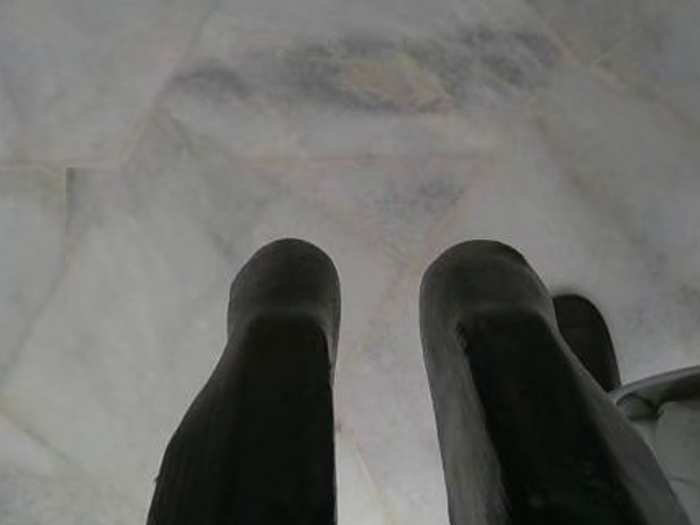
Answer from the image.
Find a pale marble floor and give the pixel. If something is missing from the image, reply "NOT_FOUND".
Answer:
[51, 68]
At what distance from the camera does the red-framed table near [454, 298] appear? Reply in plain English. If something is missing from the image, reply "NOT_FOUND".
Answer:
NOT_FOUND
